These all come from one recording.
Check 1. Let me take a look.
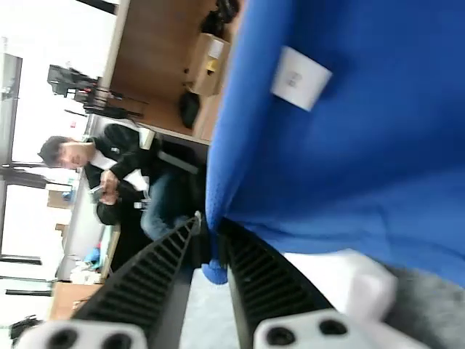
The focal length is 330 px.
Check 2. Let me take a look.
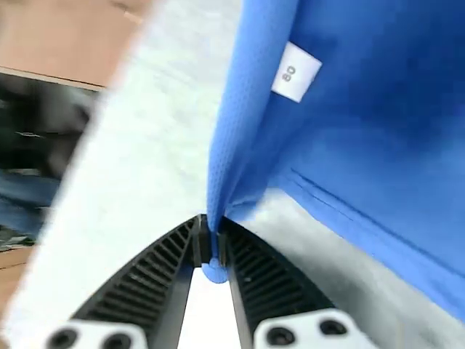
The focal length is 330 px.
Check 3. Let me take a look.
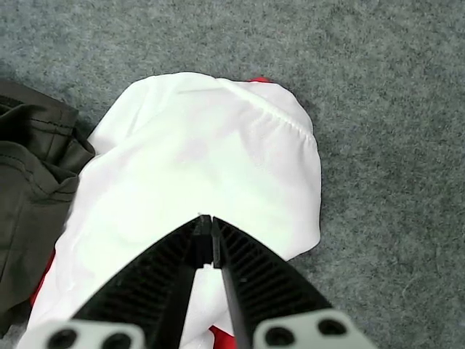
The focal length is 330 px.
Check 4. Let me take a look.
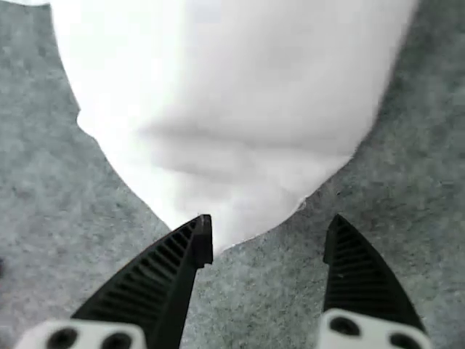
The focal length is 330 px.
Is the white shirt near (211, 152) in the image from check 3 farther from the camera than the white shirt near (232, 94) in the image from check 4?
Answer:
Yep
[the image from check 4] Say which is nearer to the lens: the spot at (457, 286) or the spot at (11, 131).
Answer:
The spot at (11, 131)
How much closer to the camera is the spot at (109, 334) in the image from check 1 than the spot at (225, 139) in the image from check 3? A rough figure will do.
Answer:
6 in
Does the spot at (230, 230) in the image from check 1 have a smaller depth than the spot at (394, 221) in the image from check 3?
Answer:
Yep
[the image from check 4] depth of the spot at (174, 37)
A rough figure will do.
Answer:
Around 5 in
